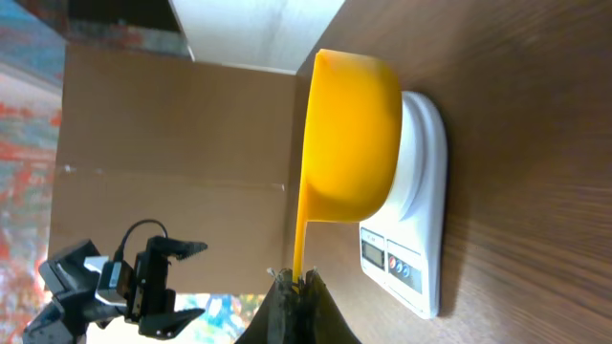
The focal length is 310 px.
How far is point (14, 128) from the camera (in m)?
2.120
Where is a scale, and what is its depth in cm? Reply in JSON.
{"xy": [400, 233], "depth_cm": 31.7}
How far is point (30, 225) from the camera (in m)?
2.132
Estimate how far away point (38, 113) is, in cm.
214.9
